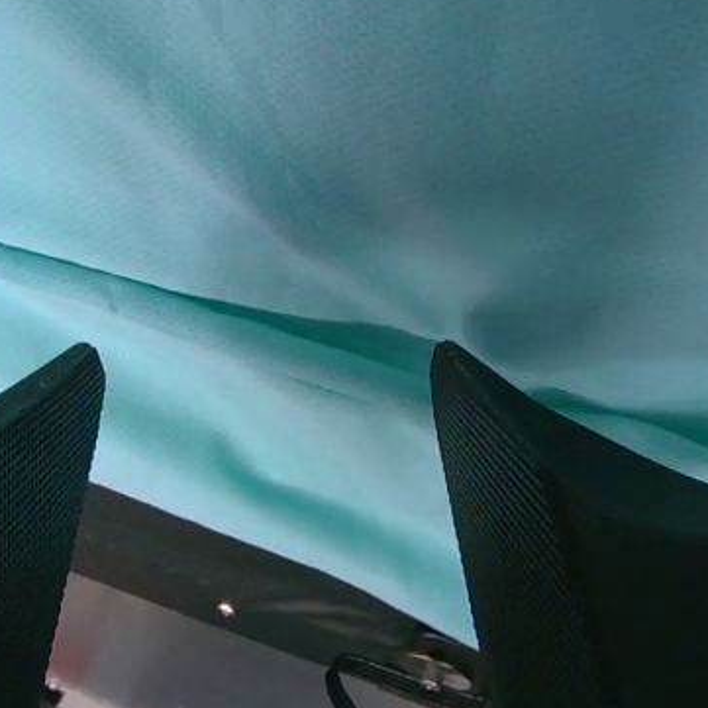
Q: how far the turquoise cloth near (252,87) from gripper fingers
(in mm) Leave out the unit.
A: 52
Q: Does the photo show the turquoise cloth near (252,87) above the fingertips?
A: yes
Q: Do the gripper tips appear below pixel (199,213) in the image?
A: yes
